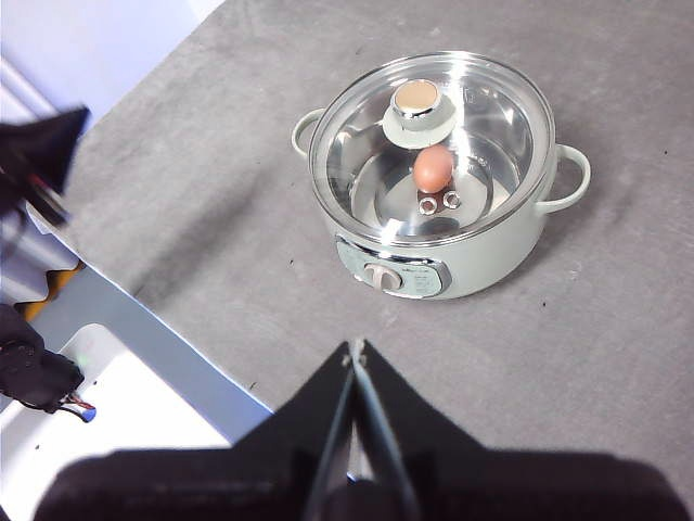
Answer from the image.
**Question:** In the image, should the pot at [466, 255] move up or down to reach the knob?
**Answer:** up

**Question:** what move in the camera's directions, left/right, up/down and forward/back, gets the egg at [433, 169] to where the pot at [466, 255] is? Answer in cm. Positive means right and up and forward.
**Answer:** (1.8, -9.2, -7.8)

**Question:** From this view, does the lid appear wider than 40cm?
**Answer:** no

